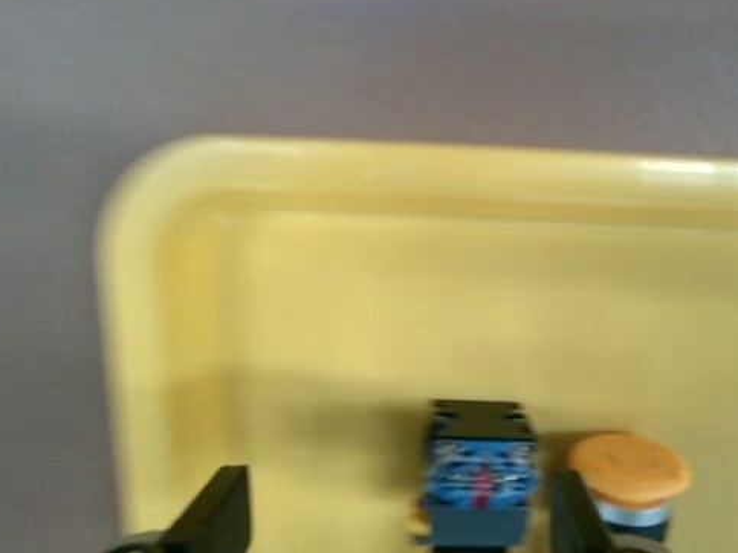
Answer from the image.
lateral gap from the gripper to the yellow tray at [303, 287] (inches; use signs: + is right): -1.4
end effector to the yellow tray axial (inches): 1.7
